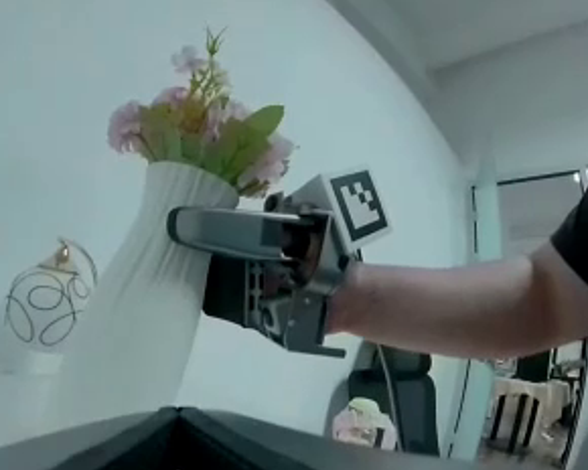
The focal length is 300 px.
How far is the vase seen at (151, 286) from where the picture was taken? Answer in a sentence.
From the lens, the vase seen at (151, 286) is about 0.179 meters away.
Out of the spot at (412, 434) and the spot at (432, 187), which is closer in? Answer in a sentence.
Of the spot at (412, 434) and the spot at (432, 187), nearest the camera position is the spot at (412, 434).
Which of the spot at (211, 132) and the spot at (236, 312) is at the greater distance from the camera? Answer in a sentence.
Out of the spot at (211, 132) and the spot at (236, 312), the one further from the camera is the spot at (236, 312).
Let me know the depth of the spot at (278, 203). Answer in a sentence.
From the viewpoint of this photo, the spot at (278, 203) is 0.292 meters away.
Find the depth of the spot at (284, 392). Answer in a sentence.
The estimated depth of the spot at (284, 392) from the camera is 0.828 meters.
